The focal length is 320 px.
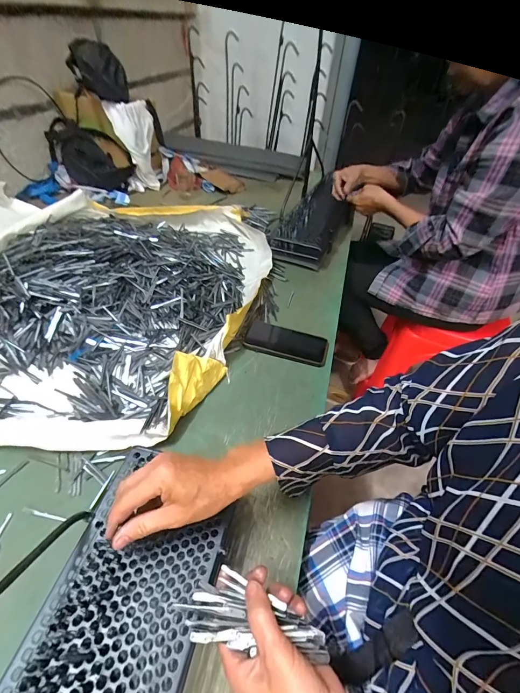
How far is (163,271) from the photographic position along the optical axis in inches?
28.42

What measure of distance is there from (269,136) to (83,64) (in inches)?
51.49

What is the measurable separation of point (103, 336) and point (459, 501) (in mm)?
590

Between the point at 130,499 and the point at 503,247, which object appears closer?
the point at 130,499

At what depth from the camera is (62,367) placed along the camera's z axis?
58.1 cm

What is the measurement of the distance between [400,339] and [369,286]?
0.22 meters

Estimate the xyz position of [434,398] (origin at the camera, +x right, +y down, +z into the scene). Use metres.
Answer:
(0.171, 0.052, 0.318)

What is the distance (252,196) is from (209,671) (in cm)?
132.1

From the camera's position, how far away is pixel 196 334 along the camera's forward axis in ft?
2.10

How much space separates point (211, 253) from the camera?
2.822 ft

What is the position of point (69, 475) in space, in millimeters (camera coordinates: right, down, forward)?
(-266, 180, 453)

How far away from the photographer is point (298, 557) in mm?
402

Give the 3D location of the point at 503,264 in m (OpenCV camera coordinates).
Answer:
(0.587, -0.198, 0.782)

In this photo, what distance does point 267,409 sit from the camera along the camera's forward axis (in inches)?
21.86

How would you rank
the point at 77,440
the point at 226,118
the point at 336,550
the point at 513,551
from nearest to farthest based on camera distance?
the point at 513,551 → the point at 336,550 → the point at 77,440 → the point at 226,118

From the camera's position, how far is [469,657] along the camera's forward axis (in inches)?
8.49

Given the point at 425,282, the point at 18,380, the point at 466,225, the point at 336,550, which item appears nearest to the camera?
the point at 336,550

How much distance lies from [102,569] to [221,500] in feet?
0.45

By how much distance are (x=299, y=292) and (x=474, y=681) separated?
2.308ft

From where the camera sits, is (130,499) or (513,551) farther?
(130,499)

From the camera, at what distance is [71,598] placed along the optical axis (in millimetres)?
305

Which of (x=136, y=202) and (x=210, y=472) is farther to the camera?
(x=136, y=202)

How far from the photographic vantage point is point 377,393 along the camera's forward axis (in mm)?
376
